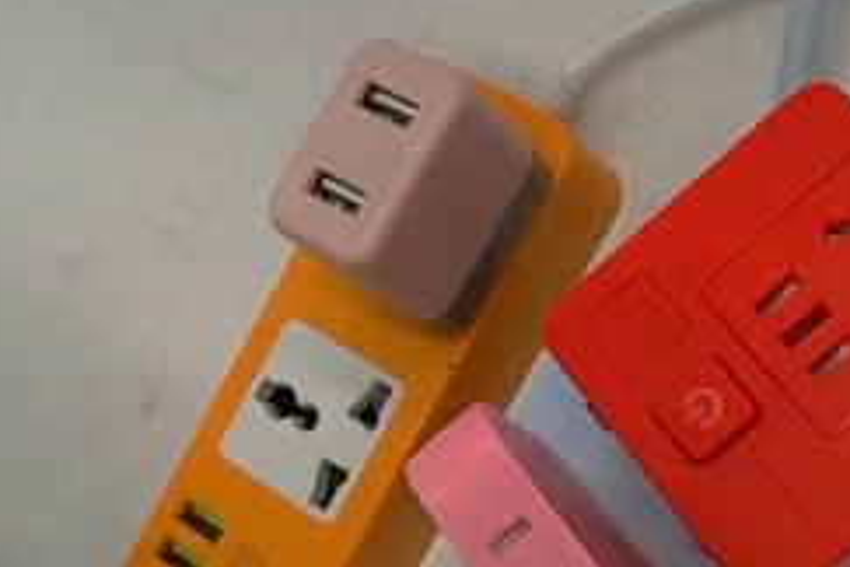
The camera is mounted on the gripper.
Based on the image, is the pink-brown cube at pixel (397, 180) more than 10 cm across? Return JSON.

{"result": false}

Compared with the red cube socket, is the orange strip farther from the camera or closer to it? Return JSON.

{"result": "farther"}

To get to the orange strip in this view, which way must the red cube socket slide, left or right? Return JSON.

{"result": "left"}

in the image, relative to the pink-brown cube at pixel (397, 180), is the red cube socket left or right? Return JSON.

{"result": "right"}

